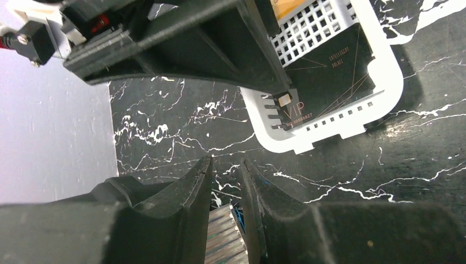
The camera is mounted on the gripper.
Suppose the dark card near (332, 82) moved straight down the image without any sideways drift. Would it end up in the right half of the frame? yes
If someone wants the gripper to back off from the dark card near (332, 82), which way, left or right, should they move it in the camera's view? left
